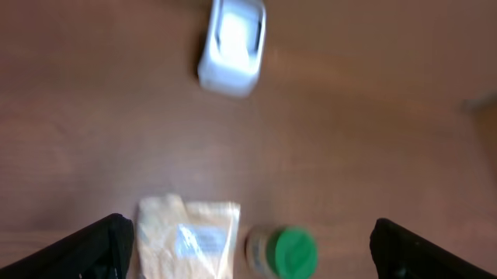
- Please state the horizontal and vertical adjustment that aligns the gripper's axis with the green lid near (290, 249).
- In the gripper frame, pointing the fingers straight at the green lid near (290, 249) calls for a shift of 5.1 centimeters right and 18.3 centimeters down.
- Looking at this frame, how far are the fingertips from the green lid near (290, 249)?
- The gap between the jaw tips and the green lid near (290, 249) is about 24.0 centimeters.
